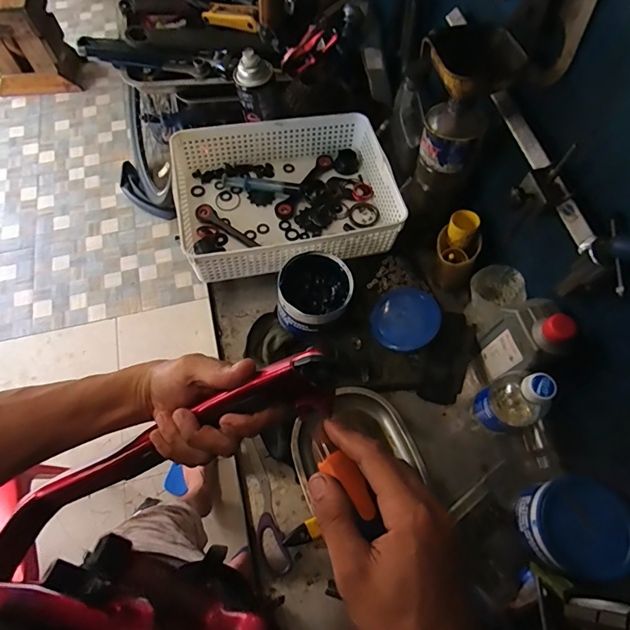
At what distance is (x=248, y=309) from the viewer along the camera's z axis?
0.652 metres

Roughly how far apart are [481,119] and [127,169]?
181.3 centimetres

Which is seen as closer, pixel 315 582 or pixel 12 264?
pixel 315 582

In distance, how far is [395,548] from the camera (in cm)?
23.8

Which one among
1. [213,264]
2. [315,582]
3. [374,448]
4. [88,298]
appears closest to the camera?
[374,448]

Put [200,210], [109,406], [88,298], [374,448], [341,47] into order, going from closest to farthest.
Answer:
[374,448] < [109,406] < [200,210] < [341,47] < [88,298]

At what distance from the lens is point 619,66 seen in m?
0.379

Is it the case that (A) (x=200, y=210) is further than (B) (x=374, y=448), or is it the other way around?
(A) (x=200, y=210)

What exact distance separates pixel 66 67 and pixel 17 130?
1.326ft

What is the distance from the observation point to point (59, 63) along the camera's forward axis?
6.667 feet

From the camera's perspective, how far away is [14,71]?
6.868 ft

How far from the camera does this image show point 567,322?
453 millimetres

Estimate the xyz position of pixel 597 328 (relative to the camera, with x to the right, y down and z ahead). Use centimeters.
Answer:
(30.9, 1.5, 46.1)

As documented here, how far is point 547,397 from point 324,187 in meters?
0.472

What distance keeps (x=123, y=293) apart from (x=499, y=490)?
151.3 centimetres

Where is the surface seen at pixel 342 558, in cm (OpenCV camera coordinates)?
(1.6, 14.3, 24.8)

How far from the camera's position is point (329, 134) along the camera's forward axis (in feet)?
2.411

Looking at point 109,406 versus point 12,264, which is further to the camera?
point 12,264

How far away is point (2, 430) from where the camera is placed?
351 millimetres

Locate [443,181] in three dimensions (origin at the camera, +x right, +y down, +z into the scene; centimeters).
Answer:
(17.7, -18.5, 58.4)

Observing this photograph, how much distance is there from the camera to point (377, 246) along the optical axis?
65.6cm

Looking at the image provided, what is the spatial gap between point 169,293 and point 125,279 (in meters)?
0.190

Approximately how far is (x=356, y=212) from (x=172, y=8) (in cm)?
56.4
